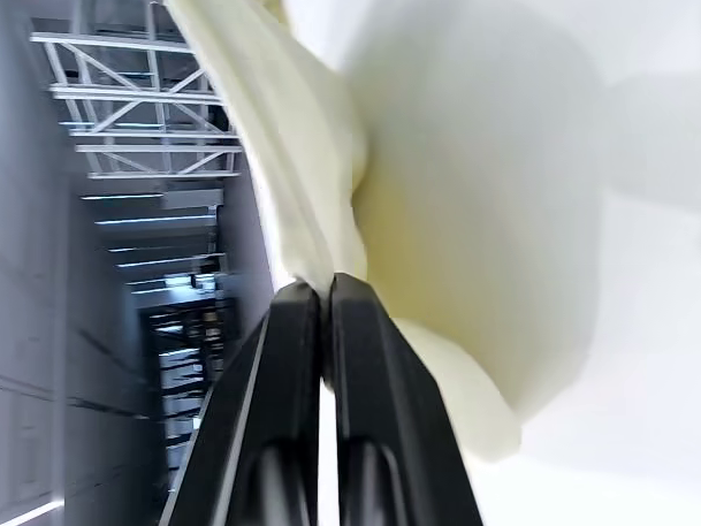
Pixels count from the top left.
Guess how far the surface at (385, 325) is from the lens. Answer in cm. 7.0 cm.
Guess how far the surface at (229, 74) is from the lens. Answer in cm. 9.1 cm.
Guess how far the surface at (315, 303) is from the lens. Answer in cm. 7.8 cm.
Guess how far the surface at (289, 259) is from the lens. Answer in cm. 8.7 cm.
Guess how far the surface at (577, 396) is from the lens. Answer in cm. 14.4 cm.
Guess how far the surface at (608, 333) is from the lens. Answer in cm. 13.2 cm.
